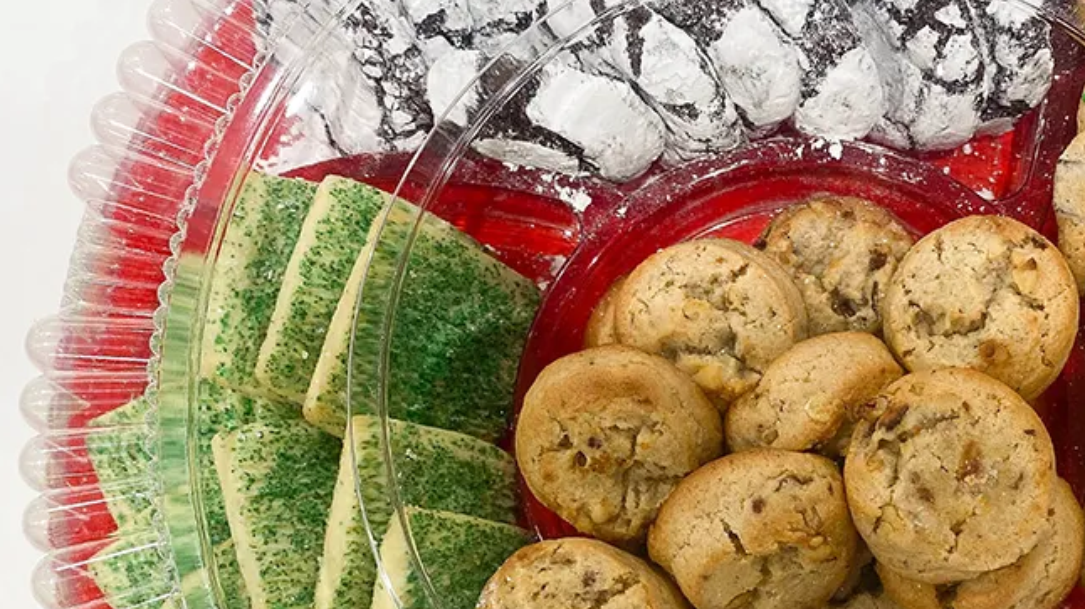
Confirm or deny: the walnut cookie near (949,475) is wider than 0.1 metres.
Answer:
Nope
